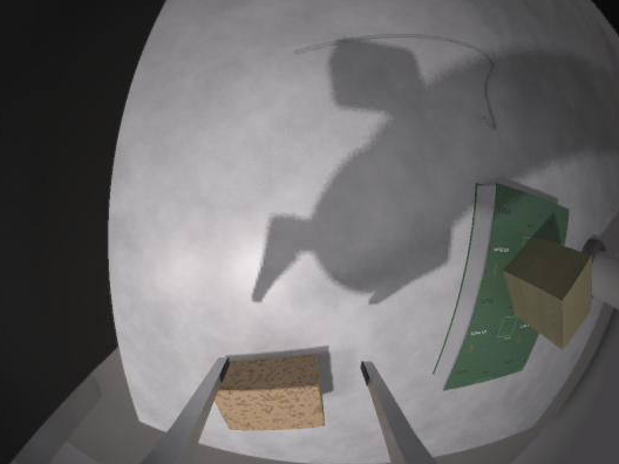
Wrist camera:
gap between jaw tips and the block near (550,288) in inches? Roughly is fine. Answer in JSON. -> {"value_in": 7}
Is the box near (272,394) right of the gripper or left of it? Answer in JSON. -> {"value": "left"}
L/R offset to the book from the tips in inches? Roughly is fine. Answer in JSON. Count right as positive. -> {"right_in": 6}
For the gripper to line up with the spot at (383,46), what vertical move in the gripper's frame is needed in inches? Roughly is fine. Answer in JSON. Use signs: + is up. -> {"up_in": 9}
